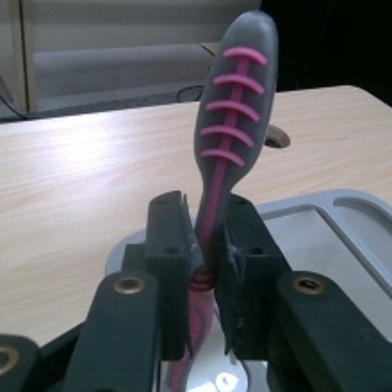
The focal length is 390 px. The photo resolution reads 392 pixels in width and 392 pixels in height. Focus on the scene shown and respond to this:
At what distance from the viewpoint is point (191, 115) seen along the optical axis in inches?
17.93

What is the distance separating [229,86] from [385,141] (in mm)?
491

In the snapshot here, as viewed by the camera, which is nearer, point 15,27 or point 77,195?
point 77,195

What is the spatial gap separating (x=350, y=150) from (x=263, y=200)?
16.9 centimetres

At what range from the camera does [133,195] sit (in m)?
0.34

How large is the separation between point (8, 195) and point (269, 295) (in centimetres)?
28.1

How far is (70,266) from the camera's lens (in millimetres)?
267

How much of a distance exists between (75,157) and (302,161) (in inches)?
9.54

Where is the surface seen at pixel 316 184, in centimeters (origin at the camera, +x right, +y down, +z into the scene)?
(12.2, -1.2, 41.1)

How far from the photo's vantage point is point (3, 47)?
128.6 centimetres

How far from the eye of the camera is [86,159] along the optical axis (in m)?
0.36

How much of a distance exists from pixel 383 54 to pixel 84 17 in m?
1.01

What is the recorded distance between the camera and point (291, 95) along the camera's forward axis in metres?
0.56

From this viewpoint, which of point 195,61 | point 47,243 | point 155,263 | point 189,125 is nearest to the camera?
point 155,263

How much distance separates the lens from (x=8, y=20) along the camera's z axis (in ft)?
4.06

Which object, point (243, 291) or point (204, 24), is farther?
point (204, 24)

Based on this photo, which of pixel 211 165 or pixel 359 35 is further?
pixel 359 35

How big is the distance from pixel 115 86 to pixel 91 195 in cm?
155.8

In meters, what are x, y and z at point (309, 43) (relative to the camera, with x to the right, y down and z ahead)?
(0.406, -0.553, 1.447)

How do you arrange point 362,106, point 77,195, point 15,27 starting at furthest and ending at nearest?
point 15,27, point 362,106, point 77,195

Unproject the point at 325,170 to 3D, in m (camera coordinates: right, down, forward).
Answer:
(0.139, -0.028, 0.435)

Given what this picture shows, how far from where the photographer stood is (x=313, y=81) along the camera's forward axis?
4.824 ft

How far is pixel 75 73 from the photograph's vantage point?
1644mm
